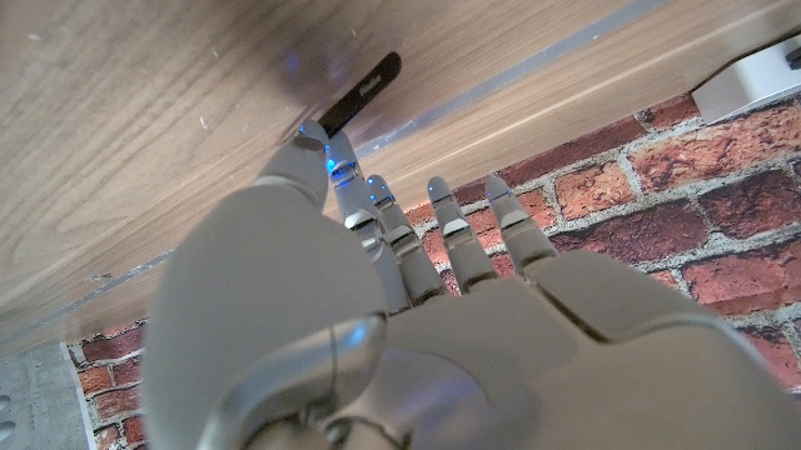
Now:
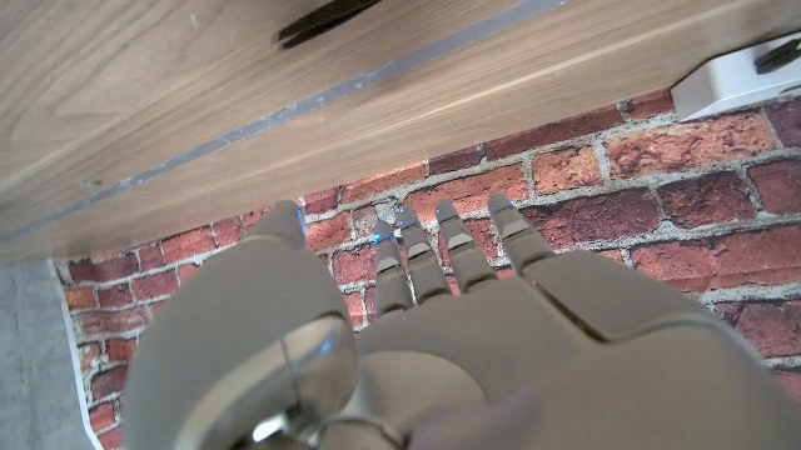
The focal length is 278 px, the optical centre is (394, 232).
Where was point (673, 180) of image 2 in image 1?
[714, 187]
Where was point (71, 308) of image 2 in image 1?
[87, 391]
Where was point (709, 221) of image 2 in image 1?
[765, 228]
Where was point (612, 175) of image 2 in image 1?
[644, 190]
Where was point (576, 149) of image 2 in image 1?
[599, 166]
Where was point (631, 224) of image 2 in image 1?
[677, 240]
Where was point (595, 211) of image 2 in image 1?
[633, 231]
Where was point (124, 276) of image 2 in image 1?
[138, 348]
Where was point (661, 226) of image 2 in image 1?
[711, 240]
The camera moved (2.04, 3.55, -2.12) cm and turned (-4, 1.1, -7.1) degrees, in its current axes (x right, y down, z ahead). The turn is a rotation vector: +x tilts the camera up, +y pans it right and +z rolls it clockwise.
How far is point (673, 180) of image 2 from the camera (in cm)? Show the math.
In image 1: (714, 187)
Lens distortion: small
Corrected for the turn = (714, 187) rotated by (4, -1.1, 7.1) degrees = (709, 207)
Parallax in x = 709 - 673 = 36 px
Pixels from centre = 709 - 394 = 315 px
Depth = (focal length × move right - pixels from centre × move ahead) / parallax = (278 × 2.04 - 315 × (-2.12)) / 36 = (567.12 - (-667.8)) / 36 = 1234.92 / 36 = 34.3 cm
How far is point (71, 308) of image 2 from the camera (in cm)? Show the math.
In image 1: (87, 391)
Lens distortion: small, but non-square pixels can throw off triangulation
Depth by eye ≈ 71.3 cm
